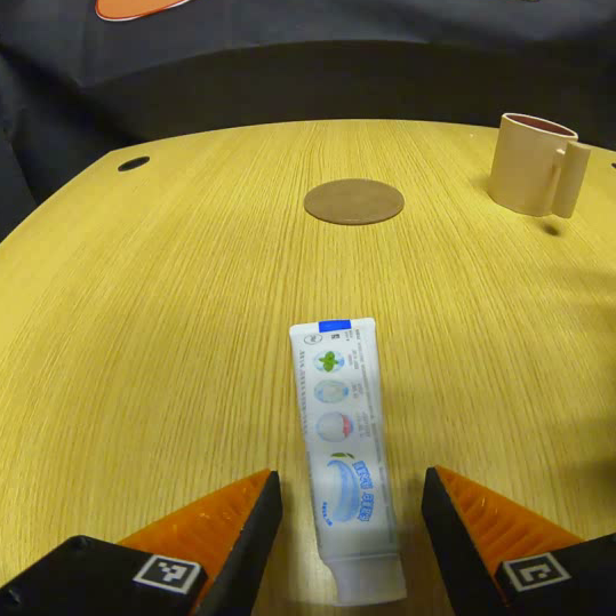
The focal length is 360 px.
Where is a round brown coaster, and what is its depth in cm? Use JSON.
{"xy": [352, 201], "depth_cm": 29.0}
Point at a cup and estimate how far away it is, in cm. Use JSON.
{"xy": [540, 159], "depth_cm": 24.4}
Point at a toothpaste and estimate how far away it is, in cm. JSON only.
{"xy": [352, 496], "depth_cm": 12.6}
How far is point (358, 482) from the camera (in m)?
0.130
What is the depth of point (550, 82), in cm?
42.8
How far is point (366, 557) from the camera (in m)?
0.111
